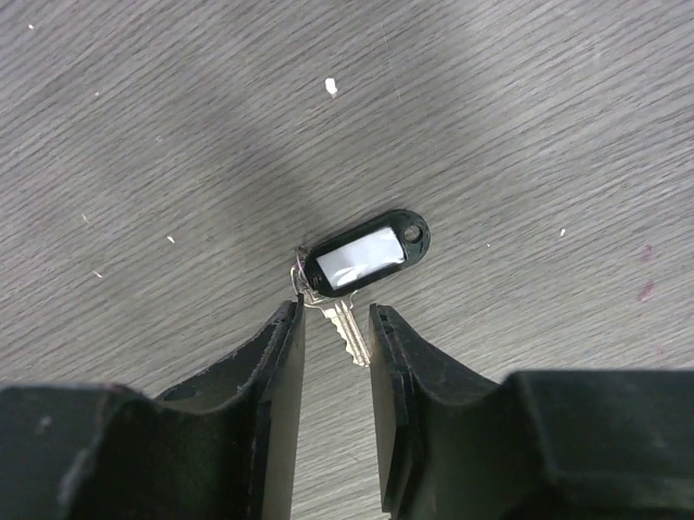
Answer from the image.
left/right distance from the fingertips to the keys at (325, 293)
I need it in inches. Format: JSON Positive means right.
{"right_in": -0.2}

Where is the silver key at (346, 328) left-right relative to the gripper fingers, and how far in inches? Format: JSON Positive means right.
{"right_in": 0.1}

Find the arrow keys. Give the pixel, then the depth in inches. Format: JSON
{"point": null, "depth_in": null}

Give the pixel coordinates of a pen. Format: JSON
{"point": null}

